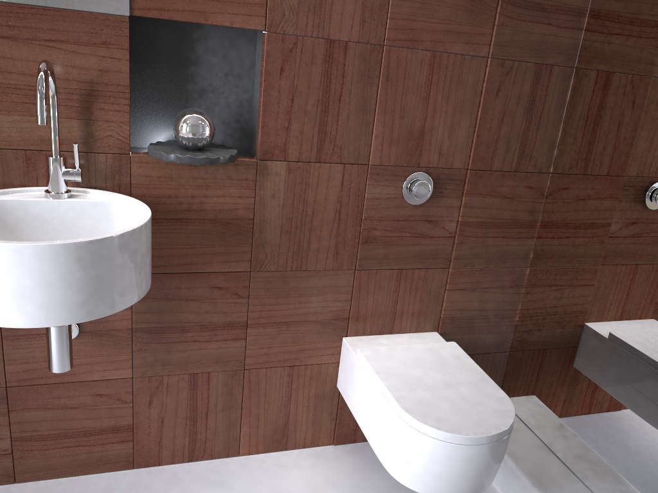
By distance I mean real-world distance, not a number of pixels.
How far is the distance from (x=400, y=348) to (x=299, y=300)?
329mm

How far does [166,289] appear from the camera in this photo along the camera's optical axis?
1.55 meters

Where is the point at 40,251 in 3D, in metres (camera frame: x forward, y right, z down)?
(1.02, -0.52, 0.01)

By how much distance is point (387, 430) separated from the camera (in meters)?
1.46

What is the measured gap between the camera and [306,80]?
4.82 feet

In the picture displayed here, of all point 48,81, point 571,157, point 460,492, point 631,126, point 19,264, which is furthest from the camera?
point 571,157

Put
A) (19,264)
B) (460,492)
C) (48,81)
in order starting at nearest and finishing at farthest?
(19,264)
(48,81)
(460,492)

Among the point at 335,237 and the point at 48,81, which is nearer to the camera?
the point at 48,81

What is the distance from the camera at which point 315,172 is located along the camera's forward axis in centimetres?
156

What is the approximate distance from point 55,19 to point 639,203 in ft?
4.83

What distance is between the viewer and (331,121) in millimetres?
1525

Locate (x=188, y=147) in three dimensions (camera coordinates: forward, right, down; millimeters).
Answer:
(1401, -345, -244)

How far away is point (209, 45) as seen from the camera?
1478 millimetres

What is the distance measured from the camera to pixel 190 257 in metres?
1.54

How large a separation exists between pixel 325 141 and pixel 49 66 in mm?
681

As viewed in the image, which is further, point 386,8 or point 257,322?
point 257,322

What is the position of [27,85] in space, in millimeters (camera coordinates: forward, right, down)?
(1285, -679, -363)

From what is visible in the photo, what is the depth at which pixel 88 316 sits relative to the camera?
1.10 meters

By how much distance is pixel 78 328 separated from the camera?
150 centimetres

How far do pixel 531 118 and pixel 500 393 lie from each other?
2.64ft

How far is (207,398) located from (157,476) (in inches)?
10.7

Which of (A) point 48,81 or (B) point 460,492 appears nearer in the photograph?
(A) point 48,81

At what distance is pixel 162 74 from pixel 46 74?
38 cm
